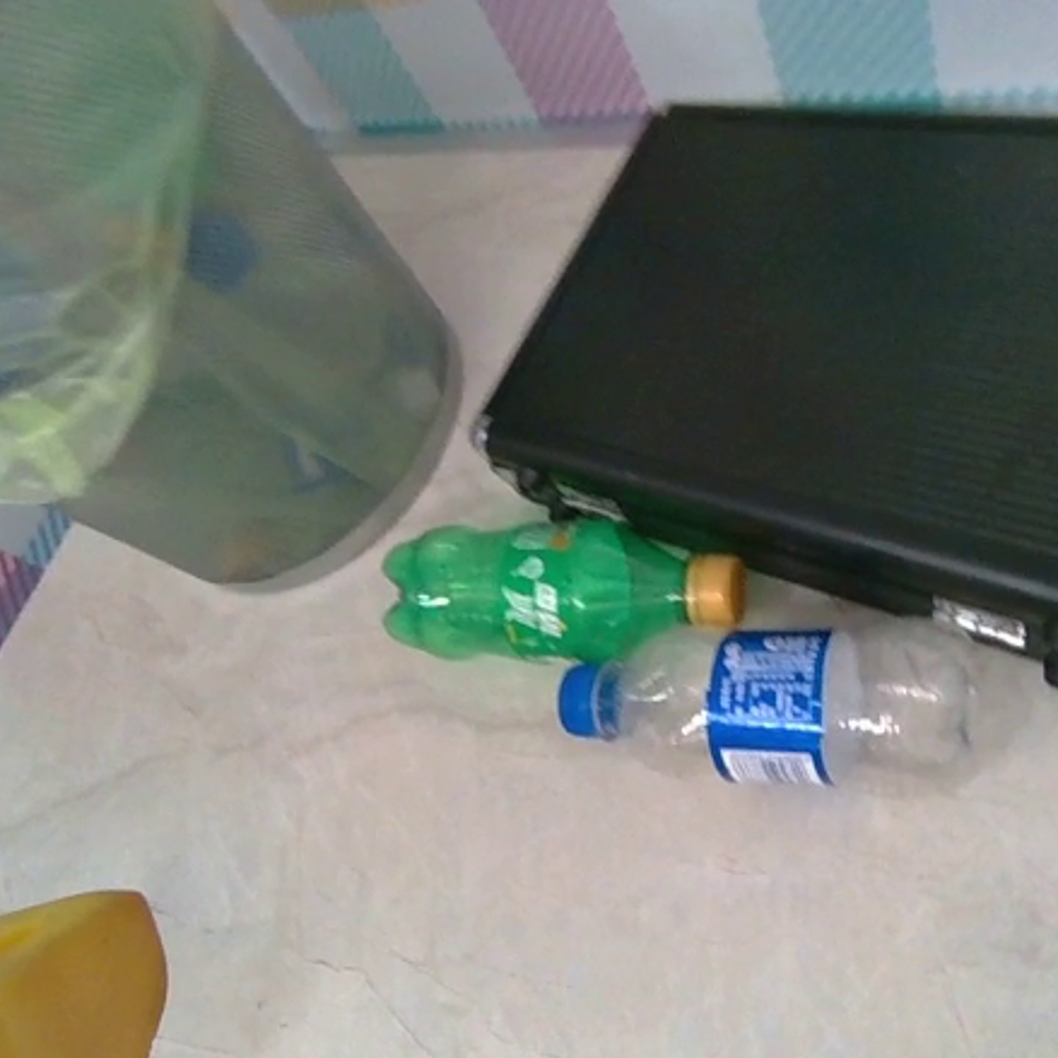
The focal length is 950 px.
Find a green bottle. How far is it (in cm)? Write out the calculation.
Location: (553, 591)
Edge pixels: (562, 524), (562, 659)
Size in the image = 659 − 524 = 135 px
True size ≈ 5.6 cm
Depth = focal length × true size ÷ size in the image = 950 × 5.6 ÷ 135 = 39.4 cm
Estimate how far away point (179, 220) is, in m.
0.349
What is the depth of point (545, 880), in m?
0.393
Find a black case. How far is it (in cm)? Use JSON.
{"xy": [938, 338], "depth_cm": 35.0}
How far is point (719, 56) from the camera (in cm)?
53.0
